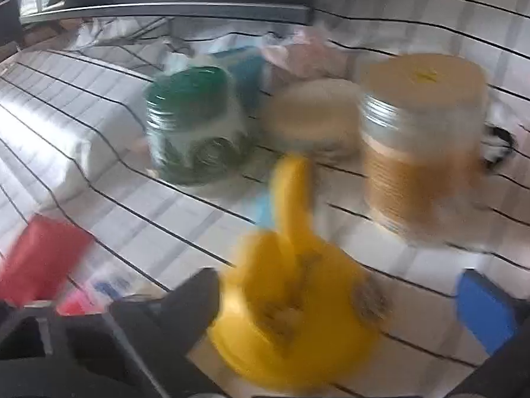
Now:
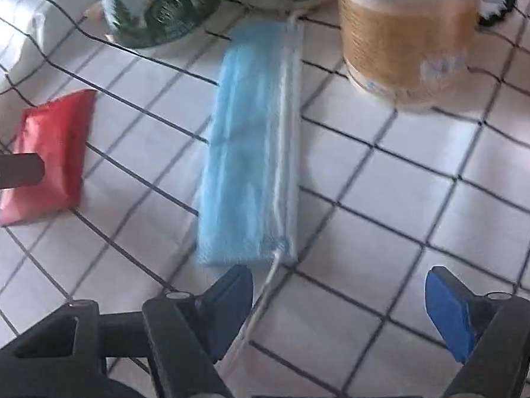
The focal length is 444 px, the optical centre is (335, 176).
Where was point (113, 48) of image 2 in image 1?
[156, 183]
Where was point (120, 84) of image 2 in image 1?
[164, 216]
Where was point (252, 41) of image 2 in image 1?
hidden
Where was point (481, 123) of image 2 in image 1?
[490, 254]
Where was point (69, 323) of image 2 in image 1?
on the gripper
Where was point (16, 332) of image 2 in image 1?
out of view
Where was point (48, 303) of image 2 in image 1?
out of view
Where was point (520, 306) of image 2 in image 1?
on the gripper
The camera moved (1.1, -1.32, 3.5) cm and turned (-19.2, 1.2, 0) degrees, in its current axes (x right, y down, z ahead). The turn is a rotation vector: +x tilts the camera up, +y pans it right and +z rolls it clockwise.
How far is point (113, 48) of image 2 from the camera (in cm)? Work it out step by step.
In image 1: (156, 183)
Lens distortion: too large to triangulate
Estimated depth ≈ 31.5 cm
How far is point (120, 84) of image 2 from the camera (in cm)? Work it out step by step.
In image 1: (164, 216)
Lens distortion: too large to triangulate
Estimated depth ≈ 29.1 cm
